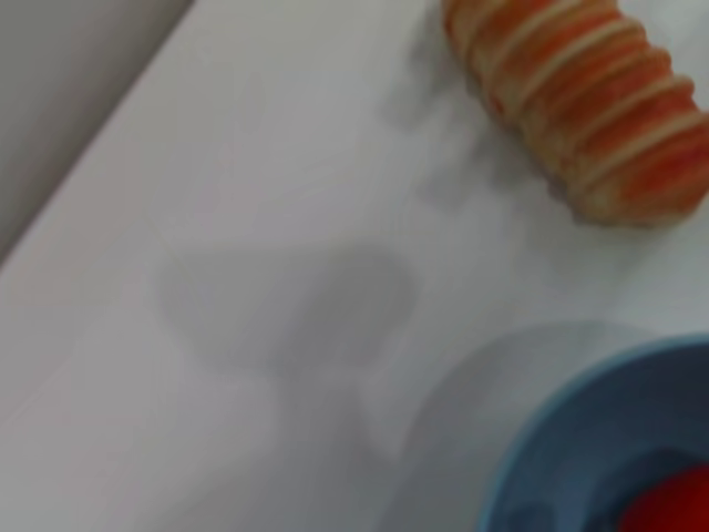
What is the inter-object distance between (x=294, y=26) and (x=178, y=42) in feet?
0.185

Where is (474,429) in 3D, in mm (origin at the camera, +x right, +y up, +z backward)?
(49, -62, -262)

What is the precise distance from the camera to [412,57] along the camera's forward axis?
1.031ft

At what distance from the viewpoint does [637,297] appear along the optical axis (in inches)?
10.70

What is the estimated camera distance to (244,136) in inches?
12.22

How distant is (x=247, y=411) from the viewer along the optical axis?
0.273 metres

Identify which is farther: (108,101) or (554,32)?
(108,101)

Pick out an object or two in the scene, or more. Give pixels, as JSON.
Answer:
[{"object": "orange", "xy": [670, 504]}]

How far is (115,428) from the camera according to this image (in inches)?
10.86

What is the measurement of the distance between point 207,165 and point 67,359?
0.103m

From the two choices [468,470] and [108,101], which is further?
[108,101]

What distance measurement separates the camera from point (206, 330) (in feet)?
0.933

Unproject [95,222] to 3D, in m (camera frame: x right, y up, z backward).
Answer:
(-0.113, 0.021, -0.304)

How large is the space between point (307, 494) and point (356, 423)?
3.2cm

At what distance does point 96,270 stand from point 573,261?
0.203m

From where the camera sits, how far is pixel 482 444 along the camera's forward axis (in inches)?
10.25

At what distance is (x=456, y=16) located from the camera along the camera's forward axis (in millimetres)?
287
